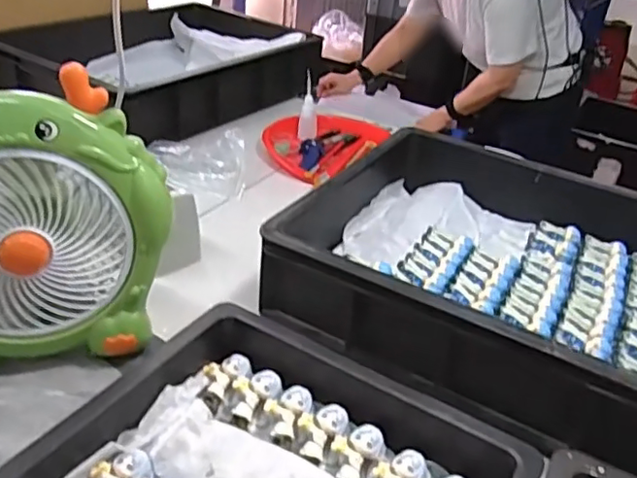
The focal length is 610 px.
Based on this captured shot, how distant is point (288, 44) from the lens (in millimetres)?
1364

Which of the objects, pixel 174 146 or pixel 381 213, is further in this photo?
pixel 174 146

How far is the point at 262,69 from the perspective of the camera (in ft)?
4.128

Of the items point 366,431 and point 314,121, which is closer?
point 366,431

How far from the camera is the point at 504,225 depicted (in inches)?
34.49

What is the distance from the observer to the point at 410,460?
1.587ft

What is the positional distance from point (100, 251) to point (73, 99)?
0.146m

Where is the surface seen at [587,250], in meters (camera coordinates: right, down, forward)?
(0.356, 0.015, 0.797)

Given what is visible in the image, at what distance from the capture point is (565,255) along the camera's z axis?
79.3 centimetres

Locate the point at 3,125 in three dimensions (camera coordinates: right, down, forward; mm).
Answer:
(-256, -92, 495)

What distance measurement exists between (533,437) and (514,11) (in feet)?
3.514

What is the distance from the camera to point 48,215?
1.800ft

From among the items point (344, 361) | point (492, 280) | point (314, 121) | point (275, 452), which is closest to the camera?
point (275, 452)

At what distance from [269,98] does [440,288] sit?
0.748m

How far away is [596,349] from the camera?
2.071 feet

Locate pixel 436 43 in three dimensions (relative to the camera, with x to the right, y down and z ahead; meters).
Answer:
(0.418, -0.693, 2.140)

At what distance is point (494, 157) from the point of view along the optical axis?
866 millimetres

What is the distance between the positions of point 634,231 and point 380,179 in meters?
0.341

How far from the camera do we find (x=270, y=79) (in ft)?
4.246

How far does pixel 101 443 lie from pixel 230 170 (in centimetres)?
60.5

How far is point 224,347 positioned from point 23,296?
0.198 m

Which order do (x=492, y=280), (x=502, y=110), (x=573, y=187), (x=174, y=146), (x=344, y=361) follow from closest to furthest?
(x=344, y=361) → (x=492, y=280) → (x=573, y=187) → (x=174, y=146) → (x=502, y=110)

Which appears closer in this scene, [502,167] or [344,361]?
[344,361]
